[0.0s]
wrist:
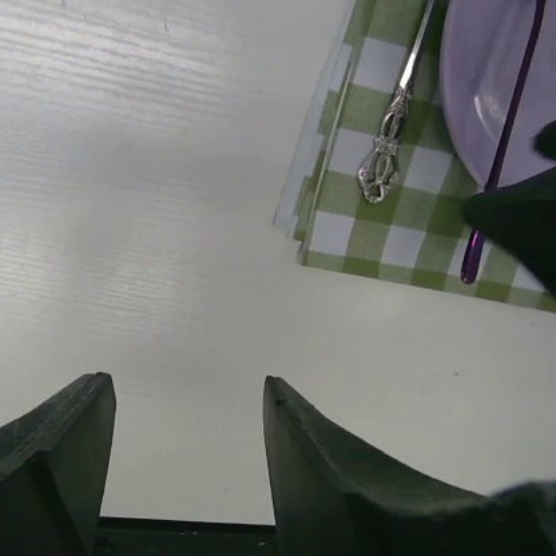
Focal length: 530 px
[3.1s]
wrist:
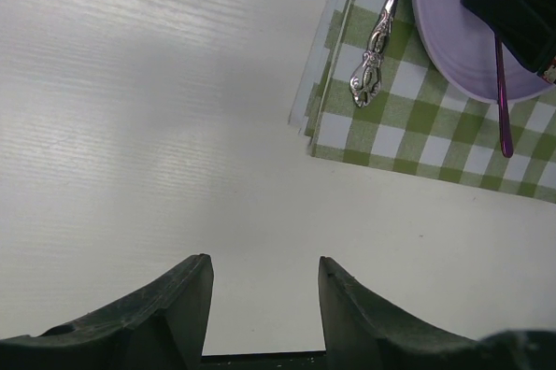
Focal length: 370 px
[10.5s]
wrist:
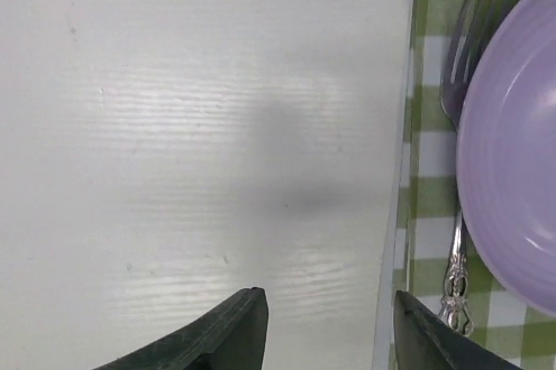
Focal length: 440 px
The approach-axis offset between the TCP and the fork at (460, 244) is 8 cm.
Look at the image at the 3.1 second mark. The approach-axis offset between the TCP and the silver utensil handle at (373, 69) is 17 cm.
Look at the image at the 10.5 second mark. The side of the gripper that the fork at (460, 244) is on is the right.
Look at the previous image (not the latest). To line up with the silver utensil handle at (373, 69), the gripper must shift right.
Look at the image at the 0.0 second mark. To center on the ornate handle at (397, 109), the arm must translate right.
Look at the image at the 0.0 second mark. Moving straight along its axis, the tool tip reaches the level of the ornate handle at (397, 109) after 21 cm.
